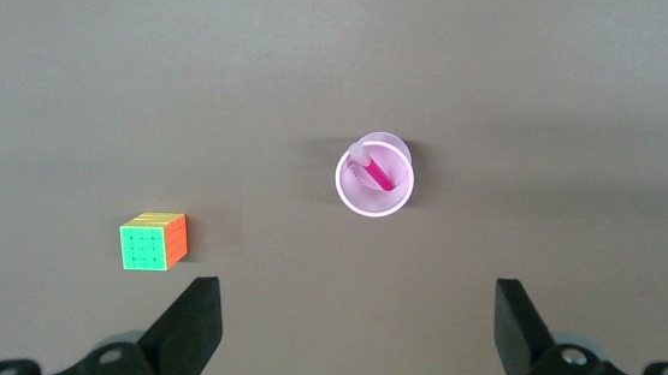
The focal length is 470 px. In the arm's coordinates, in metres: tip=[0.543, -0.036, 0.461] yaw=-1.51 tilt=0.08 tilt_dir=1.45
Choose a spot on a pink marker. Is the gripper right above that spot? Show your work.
Pink marker: pixel (358, 154)
Spot straight below the gripper: (404, 162)
Gap right in the image ≈ -0.056 m
Gap up in the image ≈ 0.007 m
Image right, in the arm's axes = (cos(yaw), sin(yaw)) = (cos(-1.51), sin(-1.51)) = (0.061, -0.998)
Image up, in the arm's axes = (-sin(yaw), cos(yaw)) = (0.998, 0.061)
Move = gap right × image right + gap up × image up = -0.056 × (0.061, -0.998) + 0.007 × (0.998, 0.061) = (0.004, 0.056) m
New position = tip + move = (0.543, -0.036) + (0.004, 0.056) = (0.547, 0.020) m
Length of the move = √(0.004² + 0.056²) = 0.056 m
Lined up (within 0.02 m)? 0.056 ≥ 0.02, so no
